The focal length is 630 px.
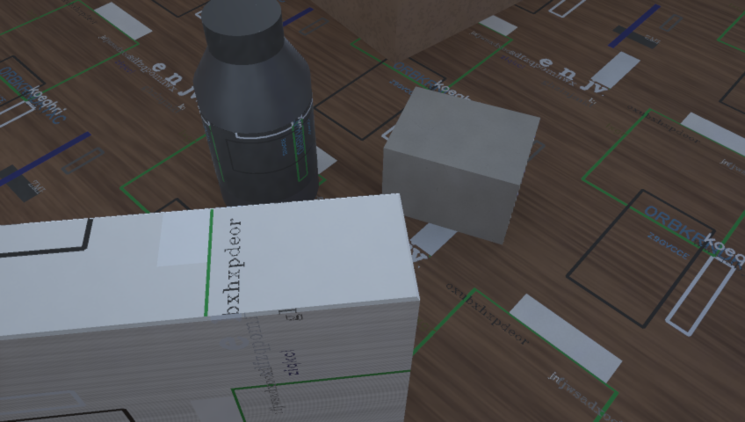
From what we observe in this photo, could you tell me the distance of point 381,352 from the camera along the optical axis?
18.4 cm

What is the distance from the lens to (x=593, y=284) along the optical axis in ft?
0.91

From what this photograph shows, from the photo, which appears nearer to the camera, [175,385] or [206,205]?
[175,385]

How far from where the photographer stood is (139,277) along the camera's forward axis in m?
0.17

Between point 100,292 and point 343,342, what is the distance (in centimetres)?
6.6

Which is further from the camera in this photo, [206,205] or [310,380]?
[206,205]

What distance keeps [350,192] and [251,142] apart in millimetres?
69

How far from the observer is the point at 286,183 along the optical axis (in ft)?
0.92

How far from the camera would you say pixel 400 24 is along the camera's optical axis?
1.164 ft

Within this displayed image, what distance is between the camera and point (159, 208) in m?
0.30

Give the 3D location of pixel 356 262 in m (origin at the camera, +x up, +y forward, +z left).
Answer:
(-0.014, 0.170, 0.004)

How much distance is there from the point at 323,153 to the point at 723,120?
0.22 metres

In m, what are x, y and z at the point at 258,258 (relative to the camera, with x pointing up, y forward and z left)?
(-0.013, 0.170, 0.031)

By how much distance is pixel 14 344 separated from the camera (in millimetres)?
156

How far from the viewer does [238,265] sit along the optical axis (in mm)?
168

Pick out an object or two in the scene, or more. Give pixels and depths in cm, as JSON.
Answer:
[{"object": "block", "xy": [458, 163], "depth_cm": 26.6}]

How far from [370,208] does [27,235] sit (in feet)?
0.31

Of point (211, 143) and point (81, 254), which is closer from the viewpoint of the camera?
point (81, 254)
